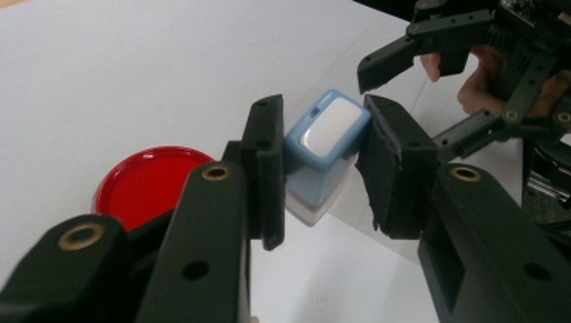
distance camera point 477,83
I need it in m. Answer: Approx. 0.235 m
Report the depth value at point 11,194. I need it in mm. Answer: Approx. 207 mm
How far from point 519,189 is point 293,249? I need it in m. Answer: Approx. 0.202 m
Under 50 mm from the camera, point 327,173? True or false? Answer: False
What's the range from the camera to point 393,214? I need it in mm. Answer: Approx. 86 mm
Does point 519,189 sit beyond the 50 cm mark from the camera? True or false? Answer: False
